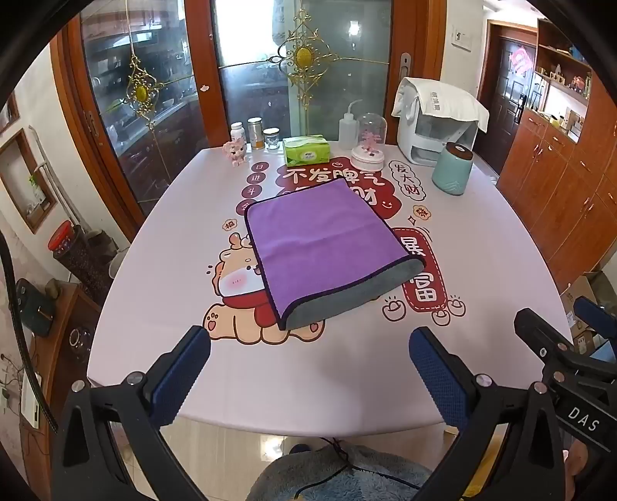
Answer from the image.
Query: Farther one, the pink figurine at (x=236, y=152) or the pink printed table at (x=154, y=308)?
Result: The pink figurine, by depth.
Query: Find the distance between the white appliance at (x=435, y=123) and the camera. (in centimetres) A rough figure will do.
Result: Estimated at 59 centimetres.
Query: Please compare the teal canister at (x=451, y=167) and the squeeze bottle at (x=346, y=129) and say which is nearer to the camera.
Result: The teal canister is nearer the lens.
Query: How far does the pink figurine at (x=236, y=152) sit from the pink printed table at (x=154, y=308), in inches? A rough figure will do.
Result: Somewhere around 21 inches.
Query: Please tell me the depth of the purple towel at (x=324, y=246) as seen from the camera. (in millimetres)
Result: It's 472 millimetres away.
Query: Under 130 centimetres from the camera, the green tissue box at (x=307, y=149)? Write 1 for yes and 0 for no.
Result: 1
